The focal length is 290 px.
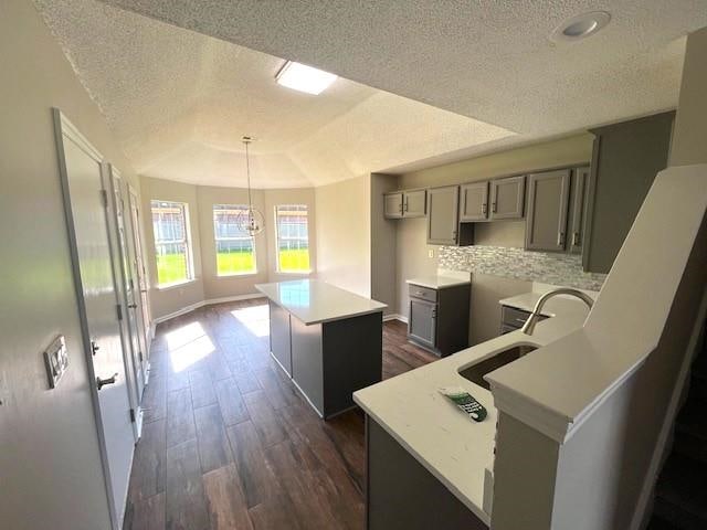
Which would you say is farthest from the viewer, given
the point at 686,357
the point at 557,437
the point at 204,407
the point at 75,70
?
the point at 204,407

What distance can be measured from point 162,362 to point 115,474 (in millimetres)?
2120

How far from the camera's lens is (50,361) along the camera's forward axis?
945 millimetres

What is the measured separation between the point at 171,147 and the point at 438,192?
3620mm

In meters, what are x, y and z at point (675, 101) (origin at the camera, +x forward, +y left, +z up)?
(1.89, -2.11, 1.07)

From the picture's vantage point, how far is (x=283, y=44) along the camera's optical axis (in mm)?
1278

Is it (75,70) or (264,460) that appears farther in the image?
(264,460)

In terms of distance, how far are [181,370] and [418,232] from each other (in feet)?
12.1

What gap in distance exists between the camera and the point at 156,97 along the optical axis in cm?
232

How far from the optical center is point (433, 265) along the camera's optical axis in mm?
4367

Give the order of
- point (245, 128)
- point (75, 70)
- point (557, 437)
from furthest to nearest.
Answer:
point (245, 128) → point (75, 70) → point (557, 437)

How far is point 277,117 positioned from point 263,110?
24 centimetres

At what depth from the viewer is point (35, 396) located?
0.85 metres

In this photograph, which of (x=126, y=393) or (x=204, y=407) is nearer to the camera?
(x=126, y=393)

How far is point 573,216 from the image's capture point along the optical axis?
2562 millimetres

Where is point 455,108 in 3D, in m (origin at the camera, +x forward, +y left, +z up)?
(2.02, -0.71, 1.09)

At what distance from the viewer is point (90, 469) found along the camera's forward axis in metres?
1.25

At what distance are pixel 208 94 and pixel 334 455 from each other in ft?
11.0

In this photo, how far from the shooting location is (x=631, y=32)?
125 cm

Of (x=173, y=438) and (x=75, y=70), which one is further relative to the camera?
(x=173, y=438)

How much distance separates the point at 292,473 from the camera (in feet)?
6.43

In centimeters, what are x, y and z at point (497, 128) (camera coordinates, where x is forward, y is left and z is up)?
(282, -141, 133)

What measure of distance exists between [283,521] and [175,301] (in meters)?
4.64
